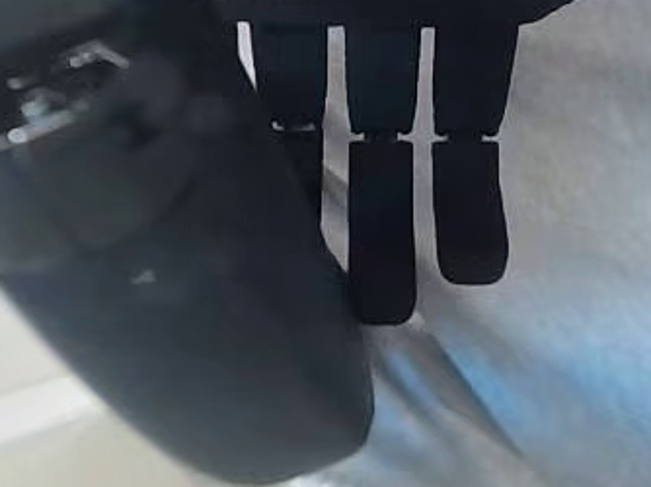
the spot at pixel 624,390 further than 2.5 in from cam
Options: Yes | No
Yes

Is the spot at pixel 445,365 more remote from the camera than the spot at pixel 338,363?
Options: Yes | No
Yes

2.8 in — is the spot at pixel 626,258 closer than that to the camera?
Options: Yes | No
No

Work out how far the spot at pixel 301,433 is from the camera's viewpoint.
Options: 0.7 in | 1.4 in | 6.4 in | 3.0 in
3.0 in

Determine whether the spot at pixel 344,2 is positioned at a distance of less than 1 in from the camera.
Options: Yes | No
No

